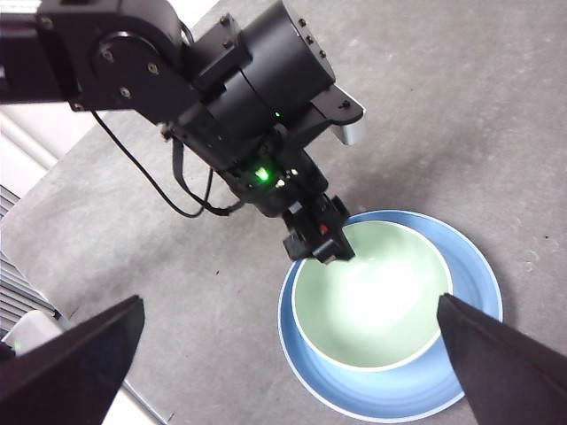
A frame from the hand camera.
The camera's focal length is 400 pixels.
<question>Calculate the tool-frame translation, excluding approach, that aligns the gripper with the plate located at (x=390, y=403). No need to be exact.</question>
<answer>0.08 metres right, 0.19 metres down</answer>
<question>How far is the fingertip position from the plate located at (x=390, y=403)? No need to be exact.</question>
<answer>about 0.26 metres</answer>
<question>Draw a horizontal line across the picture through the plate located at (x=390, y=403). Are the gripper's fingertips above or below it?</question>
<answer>above</answer>
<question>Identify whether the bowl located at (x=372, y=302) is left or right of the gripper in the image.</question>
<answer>right</answer>
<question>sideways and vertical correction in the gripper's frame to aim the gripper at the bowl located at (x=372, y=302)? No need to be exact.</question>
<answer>0.08 metres right, 0.15 metres down</answer>
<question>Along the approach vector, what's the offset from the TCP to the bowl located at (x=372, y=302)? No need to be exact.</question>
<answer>about 0.23 metres</answer>
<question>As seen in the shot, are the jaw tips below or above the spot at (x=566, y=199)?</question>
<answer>below</answer>
